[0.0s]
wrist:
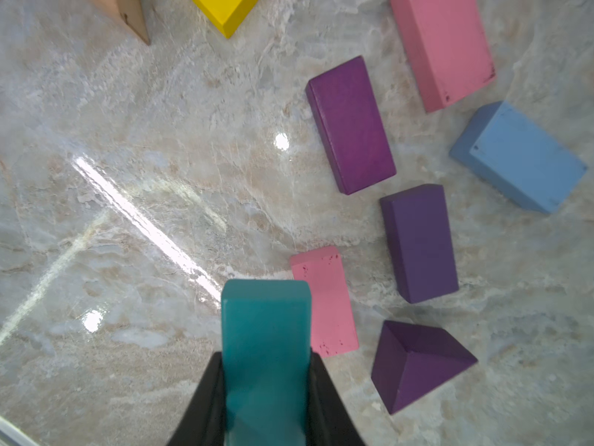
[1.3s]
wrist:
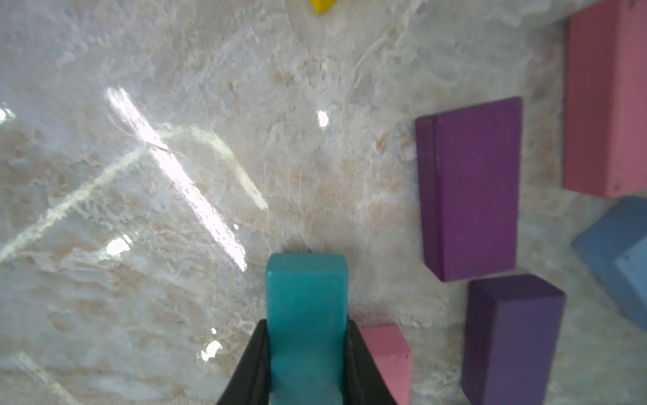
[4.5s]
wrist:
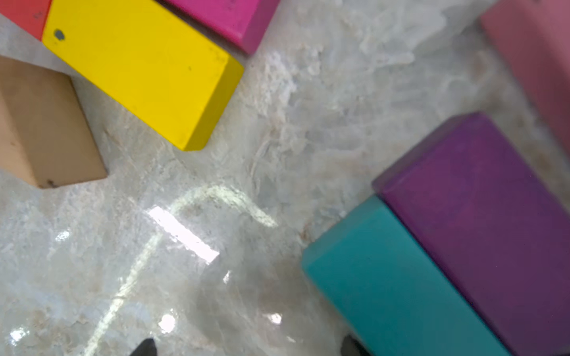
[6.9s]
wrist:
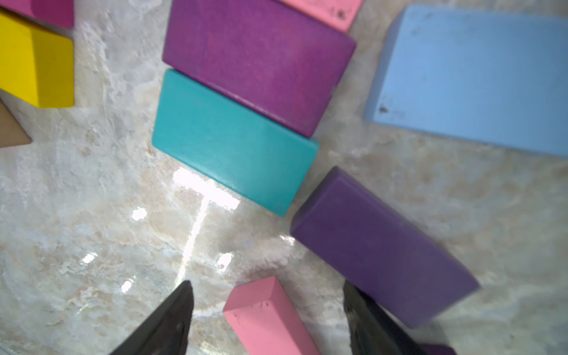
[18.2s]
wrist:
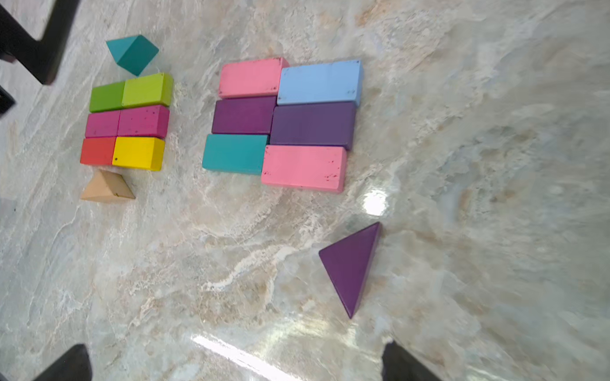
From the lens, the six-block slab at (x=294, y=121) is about 9.3 inches away.
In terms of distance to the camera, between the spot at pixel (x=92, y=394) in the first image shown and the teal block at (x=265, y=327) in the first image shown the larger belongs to the spot at pixel (x=92, y=394) in the first image shown.
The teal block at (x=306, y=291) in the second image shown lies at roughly 3.1 inches from the camera.
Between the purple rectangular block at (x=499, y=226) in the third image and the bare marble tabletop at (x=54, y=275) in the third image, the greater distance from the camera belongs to the bare marble tabletop.
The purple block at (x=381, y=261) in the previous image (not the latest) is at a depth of 2.9 inches.
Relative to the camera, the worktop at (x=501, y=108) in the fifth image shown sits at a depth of 8.4 inches.
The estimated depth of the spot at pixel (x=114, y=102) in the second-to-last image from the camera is 3.8 inches.
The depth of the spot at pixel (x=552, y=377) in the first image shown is 7.9 inches.
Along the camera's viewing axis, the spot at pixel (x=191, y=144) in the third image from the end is 3.3 inches out.
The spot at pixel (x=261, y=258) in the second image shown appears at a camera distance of 4.0 inches.
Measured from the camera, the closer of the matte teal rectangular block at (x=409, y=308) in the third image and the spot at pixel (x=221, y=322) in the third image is the matte teal rectangular block at (x=409, y=308) in the third image.
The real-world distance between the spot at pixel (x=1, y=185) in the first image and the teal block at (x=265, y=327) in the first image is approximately 7.2 inches.
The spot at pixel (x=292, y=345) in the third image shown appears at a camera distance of 3.9 inches.
